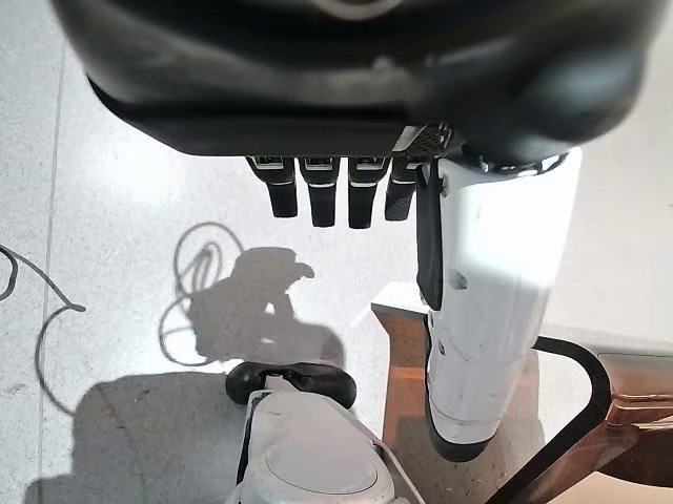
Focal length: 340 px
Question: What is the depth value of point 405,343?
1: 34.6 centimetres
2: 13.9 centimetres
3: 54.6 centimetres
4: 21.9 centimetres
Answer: 3

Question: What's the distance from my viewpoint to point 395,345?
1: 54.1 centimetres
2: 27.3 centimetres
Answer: 1

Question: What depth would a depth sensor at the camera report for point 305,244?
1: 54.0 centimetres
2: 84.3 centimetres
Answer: 1

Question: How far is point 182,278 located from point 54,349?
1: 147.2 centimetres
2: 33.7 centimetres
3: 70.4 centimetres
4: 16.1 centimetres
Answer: 4

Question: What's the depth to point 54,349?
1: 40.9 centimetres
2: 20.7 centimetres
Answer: 1

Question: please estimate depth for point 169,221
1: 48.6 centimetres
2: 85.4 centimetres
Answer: 1

